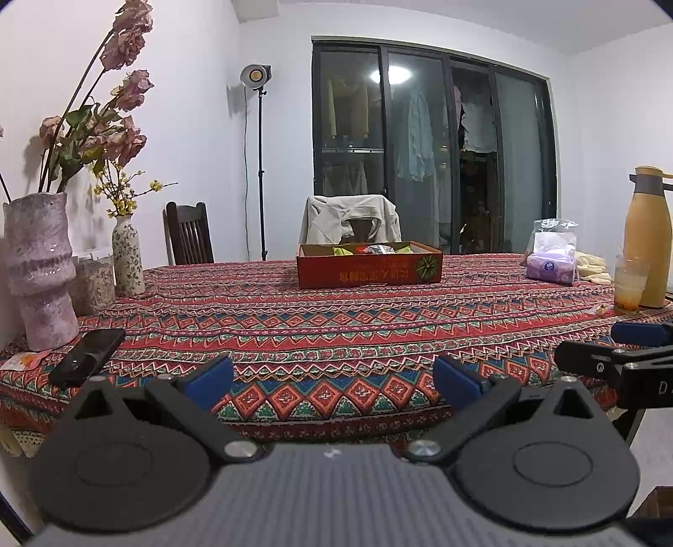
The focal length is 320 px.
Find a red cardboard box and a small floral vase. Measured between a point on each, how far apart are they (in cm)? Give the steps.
Red cardboard box: pixel (321, 270), depth ≈ 66.4 cm
Small floral vase: pixel (129, 282), depth ≈ 61.7 cm
Difference in the image plane ≈ 44.6 cm
Depth difference = 66.4 - 61.7 = 4.7 cm
Total distance = √(difference in the image plane² + depth difference²) = √(44.6² + 4.7²) = 44.8 cm
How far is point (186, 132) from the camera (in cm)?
119.3
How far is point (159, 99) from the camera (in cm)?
90.3
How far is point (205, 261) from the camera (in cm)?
140.0
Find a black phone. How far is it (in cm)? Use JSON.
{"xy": [96, 346], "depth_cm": 34.4}
